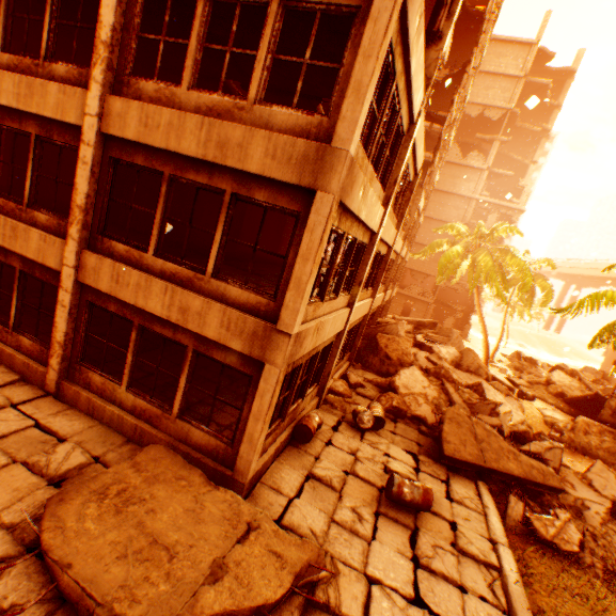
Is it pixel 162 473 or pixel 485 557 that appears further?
pixel 485 557

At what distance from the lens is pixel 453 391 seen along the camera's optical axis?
45.1 ft

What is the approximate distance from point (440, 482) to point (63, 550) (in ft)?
27.8

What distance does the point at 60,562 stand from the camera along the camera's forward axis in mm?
3952

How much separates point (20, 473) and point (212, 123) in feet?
21.9

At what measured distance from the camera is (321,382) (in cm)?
1094

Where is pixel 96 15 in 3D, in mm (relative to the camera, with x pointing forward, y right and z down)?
(9577, -5814, -8018)

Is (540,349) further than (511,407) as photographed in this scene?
Yes

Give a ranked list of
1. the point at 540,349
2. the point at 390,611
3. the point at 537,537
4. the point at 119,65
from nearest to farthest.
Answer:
1. the point at 390,611
2. the point at 119,65
3. the point at 537,537
4. the point at 540,349

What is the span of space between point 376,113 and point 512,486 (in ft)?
34.6

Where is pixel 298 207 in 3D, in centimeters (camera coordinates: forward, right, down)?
(570, -16, -165)

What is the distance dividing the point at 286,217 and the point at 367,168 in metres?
14.8

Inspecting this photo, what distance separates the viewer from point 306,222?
18.6 feet

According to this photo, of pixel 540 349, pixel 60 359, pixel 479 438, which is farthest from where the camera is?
pixel 540 349

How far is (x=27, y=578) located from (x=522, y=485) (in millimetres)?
12276

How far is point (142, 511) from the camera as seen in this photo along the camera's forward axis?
4964 millimetres

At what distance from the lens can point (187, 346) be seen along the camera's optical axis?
6716 mm

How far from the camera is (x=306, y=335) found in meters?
6.74

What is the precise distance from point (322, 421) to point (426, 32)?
1066 cm

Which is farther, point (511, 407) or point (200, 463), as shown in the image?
point (511, 407)

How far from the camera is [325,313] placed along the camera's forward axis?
318 inches

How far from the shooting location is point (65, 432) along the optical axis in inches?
262

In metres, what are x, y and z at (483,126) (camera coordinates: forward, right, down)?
(42.46, 21.17, -21.91)
